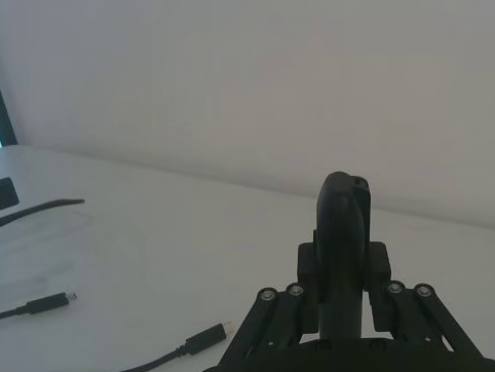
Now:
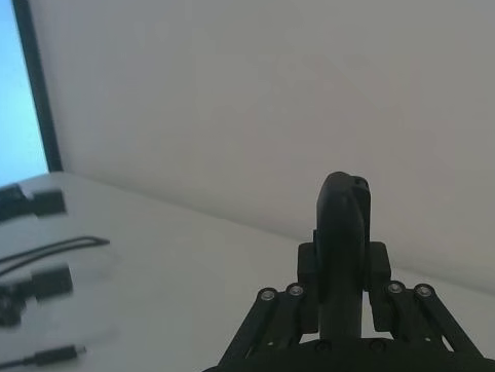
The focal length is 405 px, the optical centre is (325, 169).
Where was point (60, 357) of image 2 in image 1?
[50, 305]
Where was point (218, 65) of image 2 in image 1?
[174, 23]
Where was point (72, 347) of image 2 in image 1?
[62, 295]
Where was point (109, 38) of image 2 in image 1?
[54, 0]
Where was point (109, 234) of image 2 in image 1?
[81, 195]
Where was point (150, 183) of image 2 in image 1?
[113, 149]
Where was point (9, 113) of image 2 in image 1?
out of view
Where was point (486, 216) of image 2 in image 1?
[439, 152]
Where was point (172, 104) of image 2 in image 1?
[129, 66]
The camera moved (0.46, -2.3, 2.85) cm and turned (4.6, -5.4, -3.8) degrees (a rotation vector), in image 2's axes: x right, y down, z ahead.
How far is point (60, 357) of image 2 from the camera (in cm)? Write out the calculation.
In image 1: (50, 305)
Lens distortion: small
Without the rotation = (50, 305) rotated by (-4.6, 5.4, 3.8) degrees = (87, 316)
Parallax in y = 316 - 357 = -41 px
Pixels from centre = 316 - 169 = 147 px
Depth = (focal length * move down - pixels from centre * move ahead) / parallax = (405 * (-2.3) - 147 * 2.85) / (-41) = (-931.5 - 418.95) / (-41) = -1350.45 / (-41) = 32.9 cm
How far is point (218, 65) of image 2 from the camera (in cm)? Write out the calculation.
In image 1: (174, 23)
Lens distortion: small
Without the rotation = (174, 23) rotated by (-4.6, 5.4, 3.8) degrees = (228, 54)
Parallax in y = 54 - 65 = -11 px
Pixels from centre = 54 - 169 = -115 px
Depth = (focal length * move down - pixels from centre * move ahead) / parallax = (405 * (-2.3) - (-115) * 2.85) / (-11) = (-931.5 - (-327.75)) / (-11) = -603.75 / (-11) = 54.9 cm
